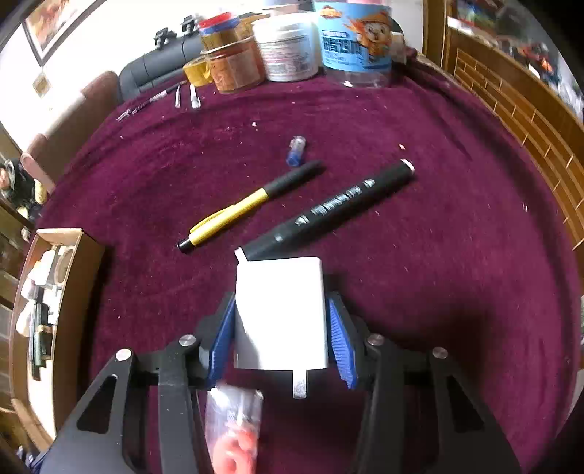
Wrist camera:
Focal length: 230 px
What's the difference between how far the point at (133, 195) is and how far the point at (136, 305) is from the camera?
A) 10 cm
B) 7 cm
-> B) 7 cm
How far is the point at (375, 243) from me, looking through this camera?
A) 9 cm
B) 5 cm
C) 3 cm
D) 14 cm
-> D) 14 cm
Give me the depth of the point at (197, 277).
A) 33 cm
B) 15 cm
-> B) 15 cm
